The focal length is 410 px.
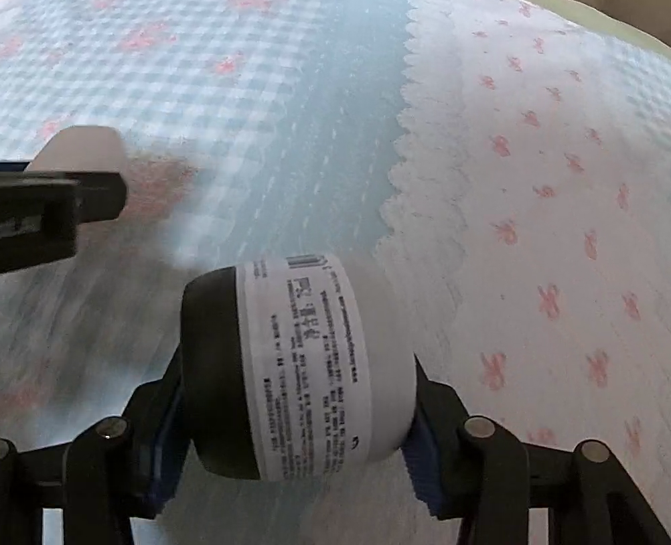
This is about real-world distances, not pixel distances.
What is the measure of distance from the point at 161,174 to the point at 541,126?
209 mm

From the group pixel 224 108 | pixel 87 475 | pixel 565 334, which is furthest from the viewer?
pixel 224 108

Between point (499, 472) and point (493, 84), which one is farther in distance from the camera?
point (493, 84)

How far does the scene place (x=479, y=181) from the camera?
184mm

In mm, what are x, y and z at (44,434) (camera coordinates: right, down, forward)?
(-106, 64, 116)

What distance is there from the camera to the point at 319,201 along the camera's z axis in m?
0.175

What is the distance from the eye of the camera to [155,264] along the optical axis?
155 mm

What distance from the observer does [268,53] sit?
0.746 feet

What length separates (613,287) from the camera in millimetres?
160

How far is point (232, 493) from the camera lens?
0.116m

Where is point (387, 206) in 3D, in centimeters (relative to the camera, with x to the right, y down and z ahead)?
(2.3, -2.8, 17.5)

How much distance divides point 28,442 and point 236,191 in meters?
0.139

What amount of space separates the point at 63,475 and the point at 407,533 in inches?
4.07

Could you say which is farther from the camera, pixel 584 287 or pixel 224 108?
pixel 224 108

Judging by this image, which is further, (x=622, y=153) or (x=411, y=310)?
(x=622, y=153)

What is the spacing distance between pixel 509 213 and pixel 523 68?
0.440ft

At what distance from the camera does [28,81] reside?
8.48 inches

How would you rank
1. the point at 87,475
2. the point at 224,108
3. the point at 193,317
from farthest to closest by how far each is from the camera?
the point at 224,108, the point at 193,317, the point at 87,475

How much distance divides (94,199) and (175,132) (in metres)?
0.074

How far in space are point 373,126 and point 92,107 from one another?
166mm

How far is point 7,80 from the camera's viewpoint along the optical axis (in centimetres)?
21.8

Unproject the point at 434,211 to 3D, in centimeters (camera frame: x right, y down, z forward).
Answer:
(4.3, -2.6, 17.5)

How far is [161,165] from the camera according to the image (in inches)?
7.05
